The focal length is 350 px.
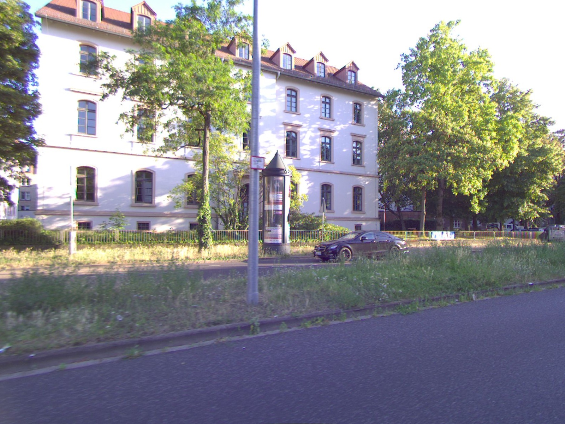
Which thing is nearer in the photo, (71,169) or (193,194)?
(71,169)

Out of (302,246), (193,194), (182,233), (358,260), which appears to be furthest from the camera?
(193,194)

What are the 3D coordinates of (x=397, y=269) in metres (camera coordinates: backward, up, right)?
(-7.89, -1.27, 2.66)

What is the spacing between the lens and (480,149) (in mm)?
25649

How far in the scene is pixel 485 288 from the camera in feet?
23.1

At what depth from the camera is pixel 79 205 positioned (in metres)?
22.8

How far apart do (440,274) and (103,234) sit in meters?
18.1

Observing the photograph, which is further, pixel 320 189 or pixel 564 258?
pixel 320 189

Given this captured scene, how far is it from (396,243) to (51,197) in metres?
21.4

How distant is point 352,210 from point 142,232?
18.6 meters

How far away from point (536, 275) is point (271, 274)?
21.7 feet

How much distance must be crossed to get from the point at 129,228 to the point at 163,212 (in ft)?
7.80

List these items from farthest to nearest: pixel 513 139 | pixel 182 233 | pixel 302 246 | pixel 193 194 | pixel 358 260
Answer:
pixel 513 139 > pixel 193 194 > pixel 182 233 > pixel 302 246 > pixel 358 260

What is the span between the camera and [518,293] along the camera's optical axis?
6.94 m

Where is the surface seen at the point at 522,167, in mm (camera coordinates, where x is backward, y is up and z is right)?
(-35010, 4468, 24971)

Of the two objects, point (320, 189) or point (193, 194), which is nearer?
point (193, 194)

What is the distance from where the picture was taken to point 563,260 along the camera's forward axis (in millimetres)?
10321

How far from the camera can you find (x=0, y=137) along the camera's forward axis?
577 inches

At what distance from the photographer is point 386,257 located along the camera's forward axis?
29.2 ft

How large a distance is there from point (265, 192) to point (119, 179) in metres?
11.3

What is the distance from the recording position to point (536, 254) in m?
10.6

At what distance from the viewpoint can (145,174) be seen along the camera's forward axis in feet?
99.7

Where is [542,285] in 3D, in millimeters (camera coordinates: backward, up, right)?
(-7884, -1661, 6142)
